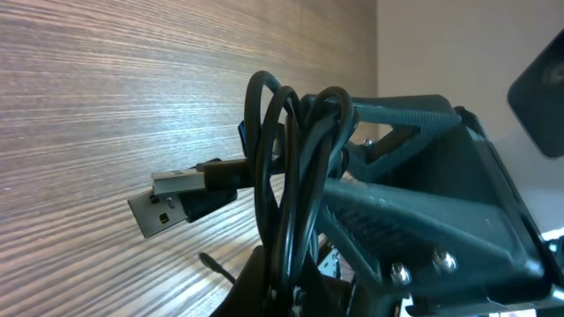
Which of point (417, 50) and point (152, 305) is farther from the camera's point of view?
point (417, 50)

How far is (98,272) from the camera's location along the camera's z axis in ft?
0.723

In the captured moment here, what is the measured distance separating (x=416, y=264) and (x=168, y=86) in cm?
24.8

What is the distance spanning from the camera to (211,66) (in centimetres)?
30.8

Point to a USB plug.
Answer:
[176,198]

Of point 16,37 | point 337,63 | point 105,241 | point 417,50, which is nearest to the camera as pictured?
point 16,37

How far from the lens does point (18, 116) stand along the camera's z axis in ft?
0.580

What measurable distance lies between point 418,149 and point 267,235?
0.100m

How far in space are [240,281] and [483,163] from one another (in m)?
0.112

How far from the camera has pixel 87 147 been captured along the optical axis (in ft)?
0.691

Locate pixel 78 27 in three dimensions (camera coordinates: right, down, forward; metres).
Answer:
(-0.146, -0.094, 0.202)

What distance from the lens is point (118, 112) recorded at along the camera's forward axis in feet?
0.748

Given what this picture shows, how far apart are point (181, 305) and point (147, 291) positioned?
0.048 m

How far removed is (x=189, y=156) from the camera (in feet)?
0.949

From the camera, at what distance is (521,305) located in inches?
4.13

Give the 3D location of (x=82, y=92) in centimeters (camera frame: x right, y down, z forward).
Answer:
(-14.6, -4.9, 20.6)

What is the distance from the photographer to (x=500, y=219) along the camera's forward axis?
0.102 metres

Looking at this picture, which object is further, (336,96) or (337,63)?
(337,63)
